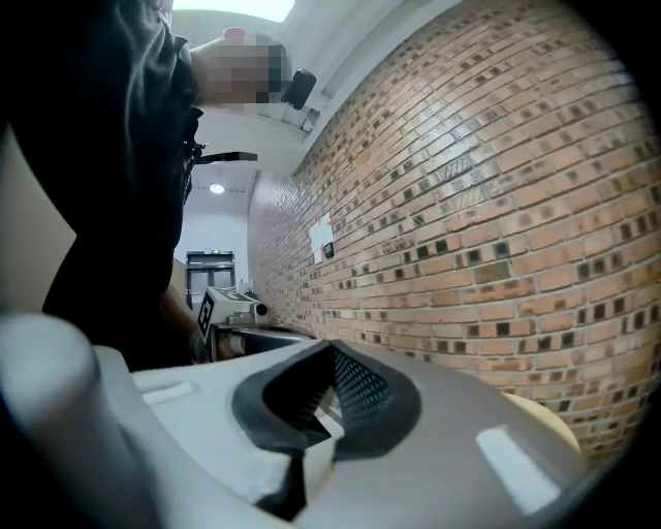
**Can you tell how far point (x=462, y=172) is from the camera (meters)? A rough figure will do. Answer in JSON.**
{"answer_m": 0.40}

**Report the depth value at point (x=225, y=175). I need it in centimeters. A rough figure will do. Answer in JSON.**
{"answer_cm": 441}

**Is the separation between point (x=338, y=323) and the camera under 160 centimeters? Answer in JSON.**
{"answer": true}

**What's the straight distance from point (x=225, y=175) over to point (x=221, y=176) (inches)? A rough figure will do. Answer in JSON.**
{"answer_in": 7}

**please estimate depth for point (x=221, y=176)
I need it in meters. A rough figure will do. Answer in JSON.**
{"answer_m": 4.42}

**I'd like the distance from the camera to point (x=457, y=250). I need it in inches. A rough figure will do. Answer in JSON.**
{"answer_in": 18}

